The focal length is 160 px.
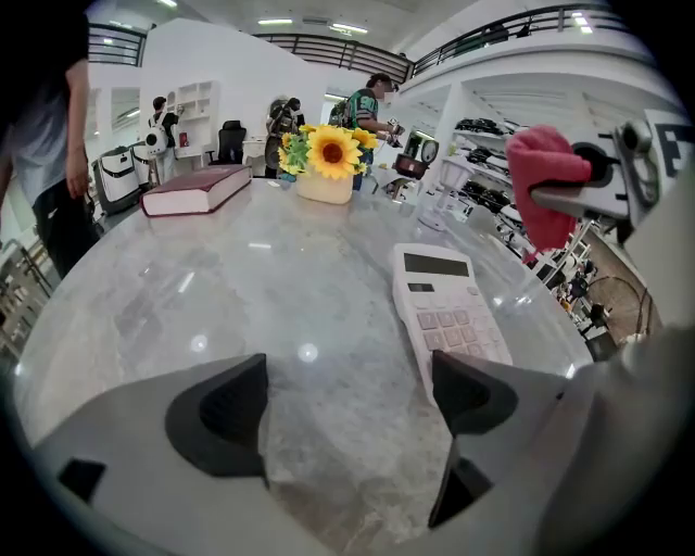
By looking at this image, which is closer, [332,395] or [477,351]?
[332,395]

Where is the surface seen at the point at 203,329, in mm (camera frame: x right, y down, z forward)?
(-111, 40, 95)

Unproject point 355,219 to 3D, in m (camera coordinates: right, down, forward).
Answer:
(0.007, -0.106, 0.296)

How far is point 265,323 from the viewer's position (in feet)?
0.378

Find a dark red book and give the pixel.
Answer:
(202, 187)

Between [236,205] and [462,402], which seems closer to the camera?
[462,402]

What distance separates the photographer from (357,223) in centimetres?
28.7

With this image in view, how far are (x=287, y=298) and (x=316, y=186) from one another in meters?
0.263

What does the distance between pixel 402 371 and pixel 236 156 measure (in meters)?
3.503

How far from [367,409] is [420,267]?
13.2cm

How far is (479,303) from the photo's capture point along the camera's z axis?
0.511ft

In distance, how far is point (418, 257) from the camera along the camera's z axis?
161mm

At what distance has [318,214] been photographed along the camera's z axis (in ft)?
0.920

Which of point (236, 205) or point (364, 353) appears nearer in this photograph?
point (364, 353)

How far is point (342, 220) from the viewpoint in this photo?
0.281 metres

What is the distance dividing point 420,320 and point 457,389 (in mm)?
60

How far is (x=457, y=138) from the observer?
170.7 cm

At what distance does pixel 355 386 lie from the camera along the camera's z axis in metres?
0.098
